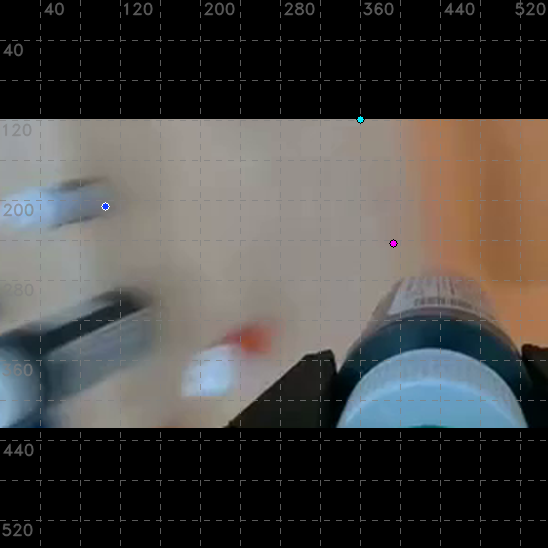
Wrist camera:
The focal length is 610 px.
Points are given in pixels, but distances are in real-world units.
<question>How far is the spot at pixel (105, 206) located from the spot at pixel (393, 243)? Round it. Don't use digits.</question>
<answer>thirteen centimetres</answer>
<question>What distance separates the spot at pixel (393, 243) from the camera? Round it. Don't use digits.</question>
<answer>twenty-six centimetres</answer>
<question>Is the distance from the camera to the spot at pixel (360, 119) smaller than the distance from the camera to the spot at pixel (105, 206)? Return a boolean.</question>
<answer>true</answer>
